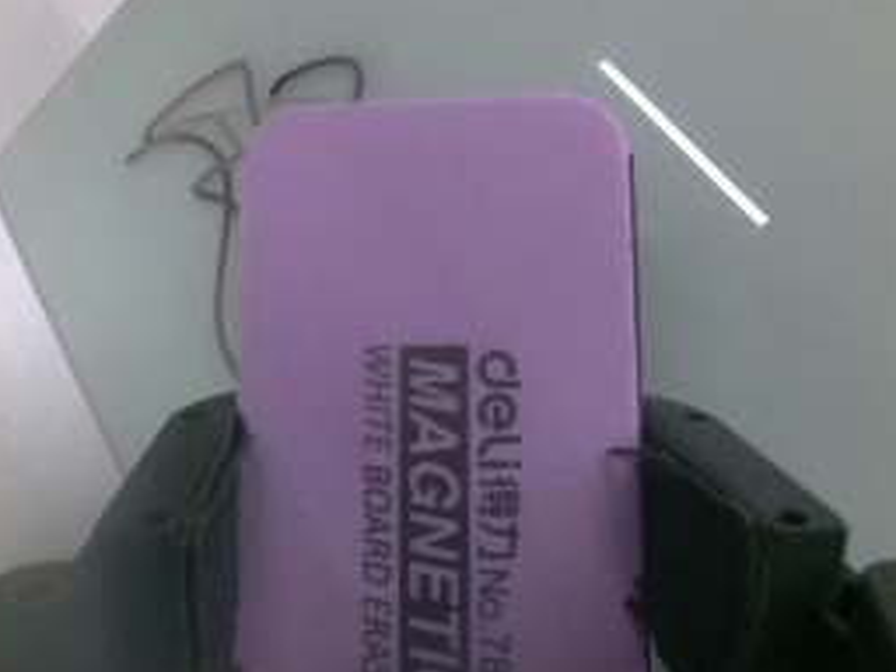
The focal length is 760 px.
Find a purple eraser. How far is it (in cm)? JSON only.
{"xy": [442, 645], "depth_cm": 7.9}
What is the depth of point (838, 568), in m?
0.066
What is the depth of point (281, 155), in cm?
9.1
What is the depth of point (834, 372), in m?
0.103
